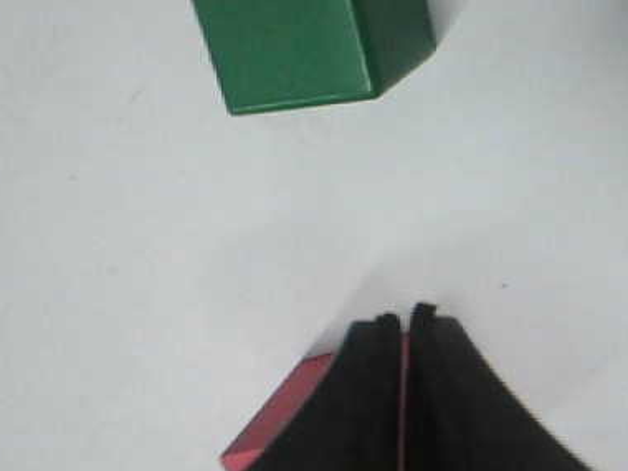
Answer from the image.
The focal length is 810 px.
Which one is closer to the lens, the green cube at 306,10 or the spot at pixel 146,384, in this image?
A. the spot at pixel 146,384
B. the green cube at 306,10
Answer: B
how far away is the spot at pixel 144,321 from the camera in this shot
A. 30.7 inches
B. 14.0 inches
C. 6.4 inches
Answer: B
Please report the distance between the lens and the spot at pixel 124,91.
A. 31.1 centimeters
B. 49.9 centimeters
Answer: A
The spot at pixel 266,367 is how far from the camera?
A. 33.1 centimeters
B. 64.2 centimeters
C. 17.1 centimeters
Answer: A
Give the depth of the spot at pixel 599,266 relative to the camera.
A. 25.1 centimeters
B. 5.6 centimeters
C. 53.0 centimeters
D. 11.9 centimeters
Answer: A
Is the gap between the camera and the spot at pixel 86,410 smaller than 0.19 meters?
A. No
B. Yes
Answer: A
